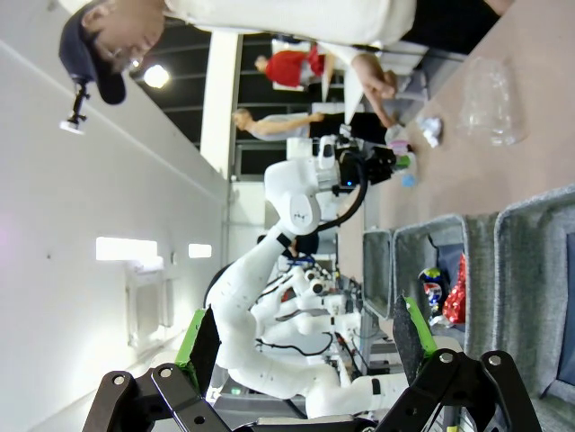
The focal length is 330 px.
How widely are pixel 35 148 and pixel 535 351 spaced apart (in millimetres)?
2219

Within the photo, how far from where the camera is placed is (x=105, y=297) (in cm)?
223.7

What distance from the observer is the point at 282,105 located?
6.280 metres

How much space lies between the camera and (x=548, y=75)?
0.268 m

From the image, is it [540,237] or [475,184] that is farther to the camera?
[475,184]

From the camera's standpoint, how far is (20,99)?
4.310ft

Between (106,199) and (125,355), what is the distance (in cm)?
131.9

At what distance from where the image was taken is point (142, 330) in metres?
2.782

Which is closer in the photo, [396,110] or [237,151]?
[396,110]

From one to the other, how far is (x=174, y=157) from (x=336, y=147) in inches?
130.53

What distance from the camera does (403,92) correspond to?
8.892 feet

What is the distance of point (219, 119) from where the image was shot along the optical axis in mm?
6114

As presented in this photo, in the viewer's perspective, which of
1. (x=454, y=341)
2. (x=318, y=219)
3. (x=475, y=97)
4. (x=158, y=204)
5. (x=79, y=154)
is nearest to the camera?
(x=475, y=97)

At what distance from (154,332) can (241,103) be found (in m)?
4.881

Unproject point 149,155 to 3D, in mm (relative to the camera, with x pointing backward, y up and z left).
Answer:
(-3062, 685, 1365)

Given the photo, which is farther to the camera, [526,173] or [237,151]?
[237,151]

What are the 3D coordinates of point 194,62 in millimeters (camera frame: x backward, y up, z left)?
(-6279, 3435, 1952)

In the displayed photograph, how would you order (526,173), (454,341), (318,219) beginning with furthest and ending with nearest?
(318,219) > (454,341) > (526,173)

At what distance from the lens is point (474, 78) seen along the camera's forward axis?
445mm

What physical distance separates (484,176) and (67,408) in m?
2.428

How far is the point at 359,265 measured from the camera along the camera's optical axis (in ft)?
6.608

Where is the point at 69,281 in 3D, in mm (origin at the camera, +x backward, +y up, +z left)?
(-1828, -379, 1429)

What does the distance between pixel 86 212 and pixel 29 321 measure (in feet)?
3.002
